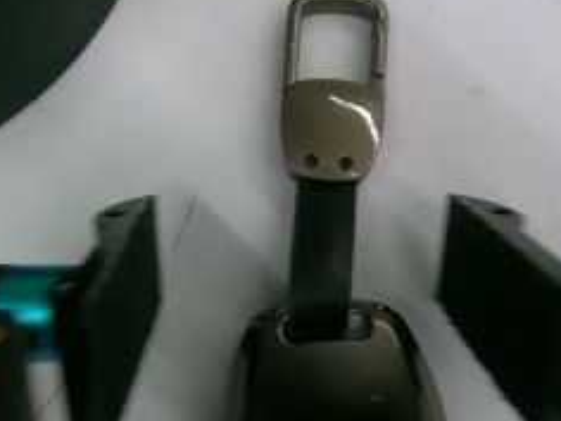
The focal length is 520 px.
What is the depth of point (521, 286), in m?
0.070
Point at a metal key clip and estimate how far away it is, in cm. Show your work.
Position in the image: (333, 108)
Edges: (285, 82), (382, 86)
Size in the image = √((382 - 285)² + (86 - 82)²) = 97 px
Physical size ≈ 1.9 cm
Depth = focal length × physical size / size in the image = 520 × 1.9 / 97 = 10.2 cm
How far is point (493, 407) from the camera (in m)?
0.102
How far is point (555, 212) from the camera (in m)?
0.106
